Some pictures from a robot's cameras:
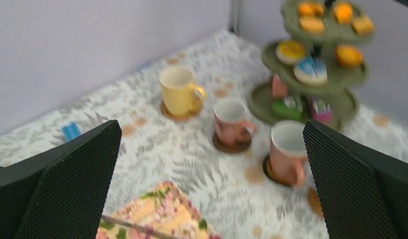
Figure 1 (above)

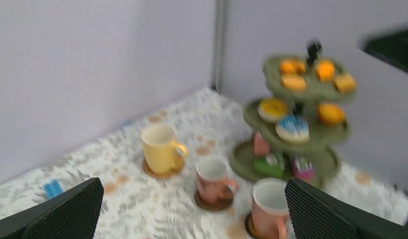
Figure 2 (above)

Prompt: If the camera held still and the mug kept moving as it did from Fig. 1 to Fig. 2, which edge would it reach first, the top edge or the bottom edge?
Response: The bottom edge.

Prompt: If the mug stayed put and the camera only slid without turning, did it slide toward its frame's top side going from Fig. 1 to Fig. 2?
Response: Yes.

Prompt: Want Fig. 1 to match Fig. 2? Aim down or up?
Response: Up.

